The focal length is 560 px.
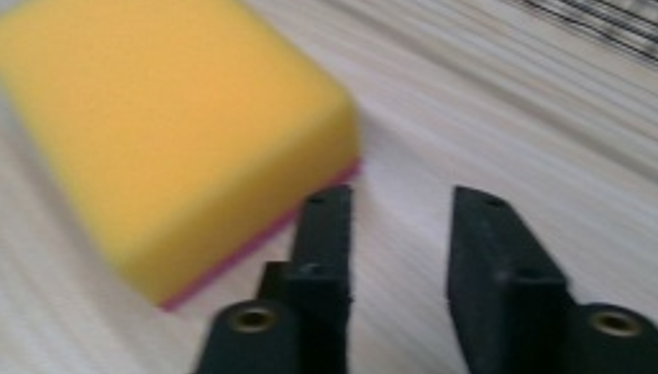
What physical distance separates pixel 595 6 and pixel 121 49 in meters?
0.149

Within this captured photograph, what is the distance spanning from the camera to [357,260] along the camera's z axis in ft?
0.481

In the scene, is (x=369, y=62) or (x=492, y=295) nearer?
(x=492, y=295)

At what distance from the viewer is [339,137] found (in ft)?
0.470

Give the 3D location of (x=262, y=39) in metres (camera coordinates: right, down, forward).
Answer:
(-0.018, -0.040, 0.150)

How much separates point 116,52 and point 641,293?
0.150 m

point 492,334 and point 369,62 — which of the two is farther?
point 369,62

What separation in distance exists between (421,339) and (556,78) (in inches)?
3.60

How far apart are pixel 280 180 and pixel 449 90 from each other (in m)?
0.065

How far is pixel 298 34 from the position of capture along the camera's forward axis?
0.640ft

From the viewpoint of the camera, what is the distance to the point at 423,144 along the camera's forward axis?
0.533ft

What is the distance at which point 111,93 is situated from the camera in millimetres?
148

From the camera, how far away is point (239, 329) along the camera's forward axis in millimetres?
69

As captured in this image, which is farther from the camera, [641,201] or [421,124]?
[421,124]

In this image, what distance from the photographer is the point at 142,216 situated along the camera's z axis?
127 mm

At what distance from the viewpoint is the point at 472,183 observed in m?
0.154

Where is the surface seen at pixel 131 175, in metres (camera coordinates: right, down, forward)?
(-0.047, -0.003, 0.133)

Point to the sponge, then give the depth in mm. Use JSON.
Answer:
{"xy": [167, 106], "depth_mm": 143}
